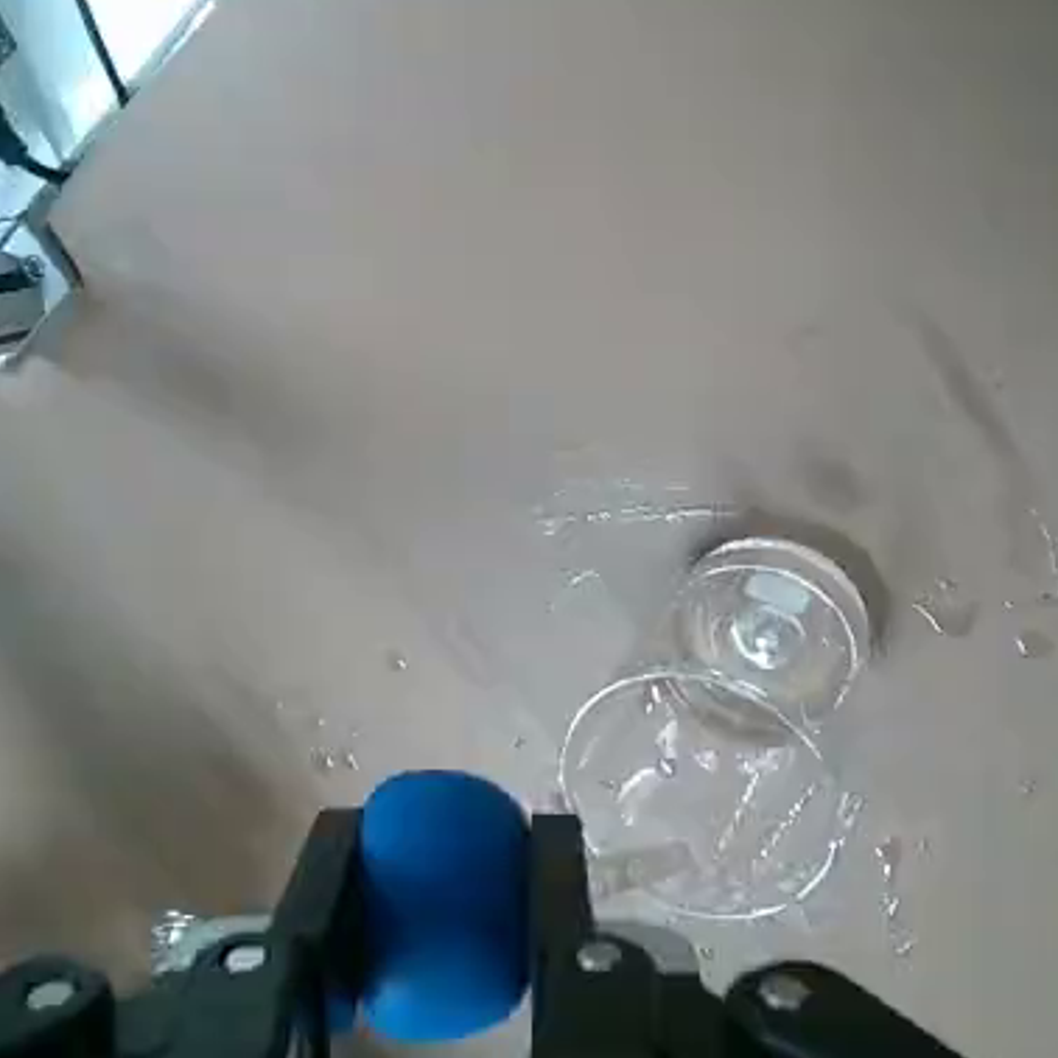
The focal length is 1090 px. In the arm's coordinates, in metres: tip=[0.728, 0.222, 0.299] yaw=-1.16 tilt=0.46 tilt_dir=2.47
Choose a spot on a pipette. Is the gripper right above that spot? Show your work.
Pipette: at (446, 908)
Spot straight below the gripper: (802, 397)
Offset right in the picture ≈ 0.010 m (as if seen from straight overhead; perspective puts the point's pixel left of the landing spot)
Offset up in the picture ≈ 0.011 m (as if seen from straight overhead; perspective puts the point's pixel below the landing spot)
Picture right, in the arm's axes = (cos(yaw), sin(yaw)) = (cos(-1.16), sin(-1.16)) = (0.399, -0.917)
Picture up, in the arm's axes = (-sin(yaw), cos(yaw)) = (0.917, 0.399)
Move = offset right · picture right + offset up · picture up = 0.010 · (0.399, -0.917) + 0.011 · (0.917, 0.399) = (0.014, -0.005) m
New position = tip + move = (0.728, 0.222) + (0.014, -0.005) = (0.742, 0.217) m
Distance to move = √(0.014² + (-0.005)²) = 0.015 m
Lined up (within 0.02 m)? 0.015 < 0.02, so yes
